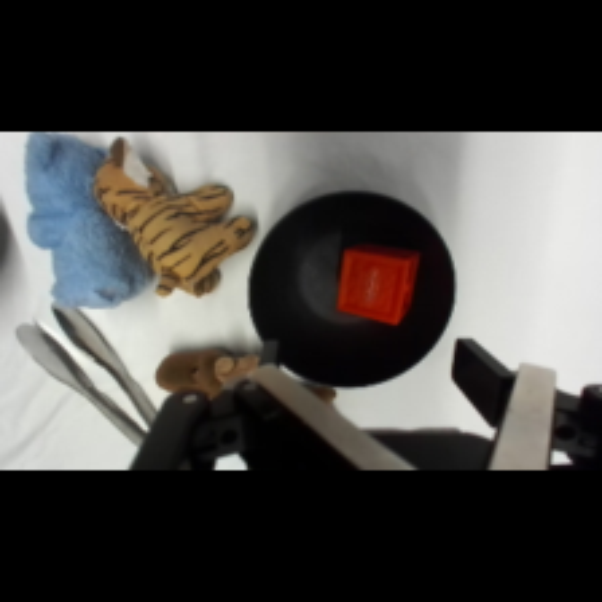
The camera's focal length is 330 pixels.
Q1. Quick check: how far is the point at column 350, row 151 from the point at column 127, row 200? Give it in inches. Just the number.
A1. 7.7

Q2. How far apart are the point at column 339, row 197 and the point at column 146, row 240 in real space, point to point? Give it in inches. Just the number.
A2. 6.2

Q3. Give me the range from the camera to the point at column 76, row 237. Give it in inches. Just the number.
A3. 10.7

Q4. How far does the point at column 350, row 151 lie from the point of view of this shot? Give it in inches. Just the number.
A4. 11.6

Q5. distance from camera to the point at column 178, row 264? Give it in inches. Just the number.
A5. 10.3

Q6. How far are the point at column 76, row 237 and the point at column 288, row 227 from each other? Give it in inches. Just the number.
A6. 7.0

Q7. Along the viewing direction, how far away is the point at column 288, row 227? Give it in inches. Just the number.
A7. 10.9

Q8. I'd like the distance from the camera to the point at column 339, row 197. Give it in inches. Just the number.
A8. 10.0

